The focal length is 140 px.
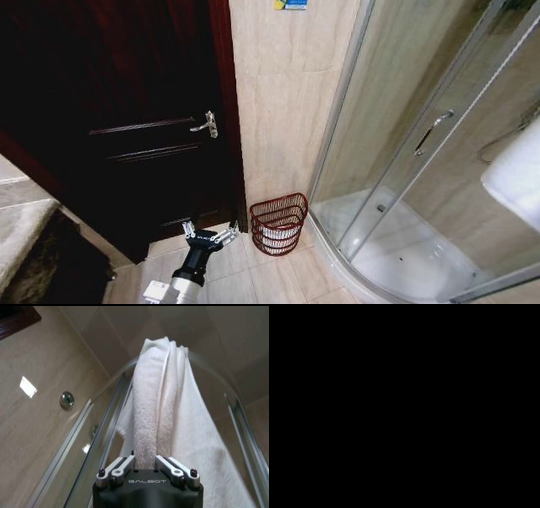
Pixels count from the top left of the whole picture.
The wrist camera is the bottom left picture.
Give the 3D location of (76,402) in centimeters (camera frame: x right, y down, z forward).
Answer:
(-43.0, -3.2, 98.2)

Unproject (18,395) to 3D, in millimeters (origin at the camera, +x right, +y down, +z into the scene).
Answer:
(-627, -50, 719)

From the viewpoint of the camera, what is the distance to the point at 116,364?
4.041 ft

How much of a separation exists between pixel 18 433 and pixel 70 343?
0.639 meters

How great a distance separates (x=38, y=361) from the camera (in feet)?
2.809

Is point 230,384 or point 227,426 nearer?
point 230,384

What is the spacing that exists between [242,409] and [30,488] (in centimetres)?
110.4

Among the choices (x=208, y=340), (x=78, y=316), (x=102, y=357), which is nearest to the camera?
(x=208, y=340)

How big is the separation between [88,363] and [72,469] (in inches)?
26.94

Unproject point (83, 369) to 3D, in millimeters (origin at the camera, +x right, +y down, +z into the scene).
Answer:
(-432, -245, 1122)

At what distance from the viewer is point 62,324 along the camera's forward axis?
107.0cm

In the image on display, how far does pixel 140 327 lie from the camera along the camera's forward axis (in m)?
1.006

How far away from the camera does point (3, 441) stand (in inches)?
24.52

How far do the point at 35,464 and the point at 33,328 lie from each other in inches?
25.85

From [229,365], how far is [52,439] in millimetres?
1245

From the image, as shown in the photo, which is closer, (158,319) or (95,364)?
(158,319)

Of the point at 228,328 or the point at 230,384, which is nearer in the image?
the point at 230,384

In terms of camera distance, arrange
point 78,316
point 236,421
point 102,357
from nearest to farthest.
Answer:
point 236,421 → point 78,316 → point 102,357

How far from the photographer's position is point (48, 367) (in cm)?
89.6

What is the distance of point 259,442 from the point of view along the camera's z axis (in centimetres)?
91.0

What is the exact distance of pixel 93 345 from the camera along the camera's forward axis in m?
1.186

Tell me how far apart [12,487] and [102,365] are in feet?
2.998

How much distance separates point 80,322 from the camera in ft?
3.616
